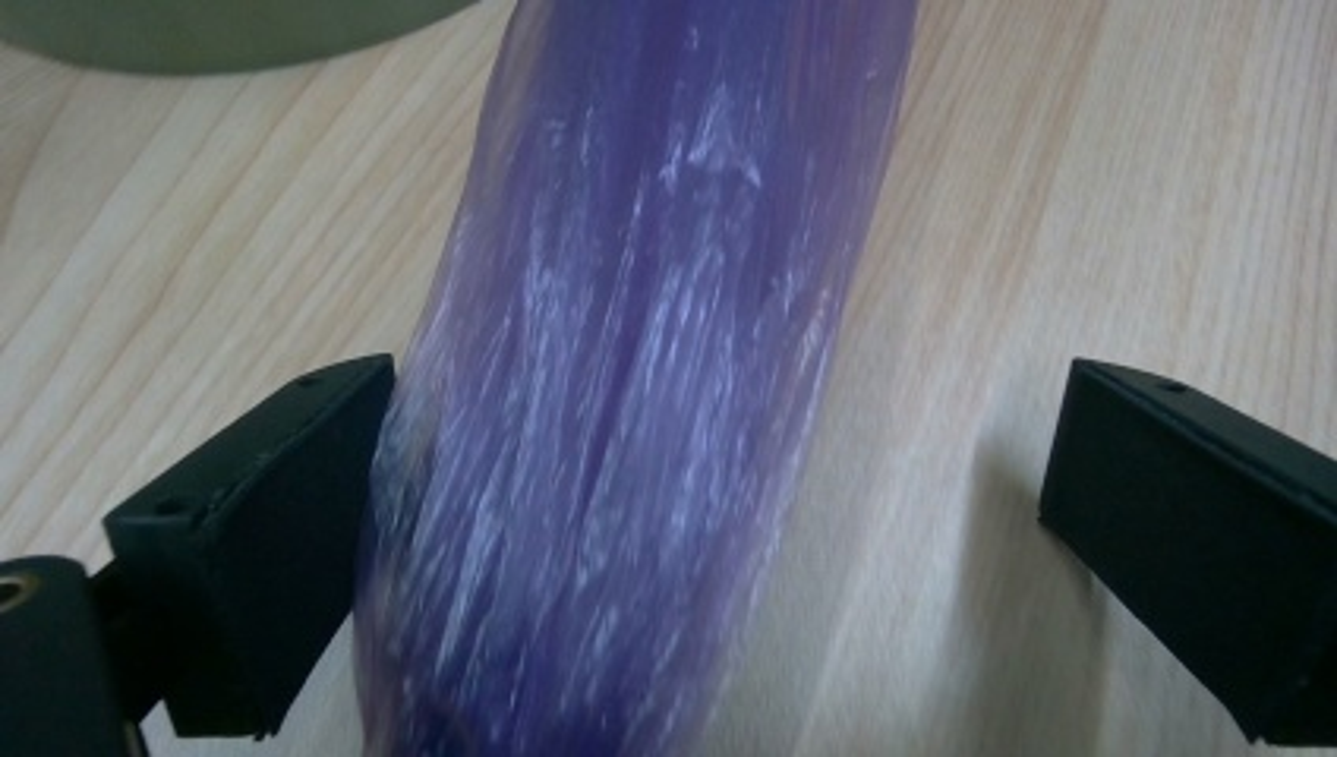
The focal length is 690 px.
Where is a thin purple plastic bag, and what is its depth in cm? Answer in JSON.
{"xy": [610, 389], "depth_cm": 8.6}
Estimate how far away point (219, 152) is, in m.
0.126
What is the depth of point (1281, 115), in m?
0.131
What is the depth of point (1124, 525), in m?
0.077
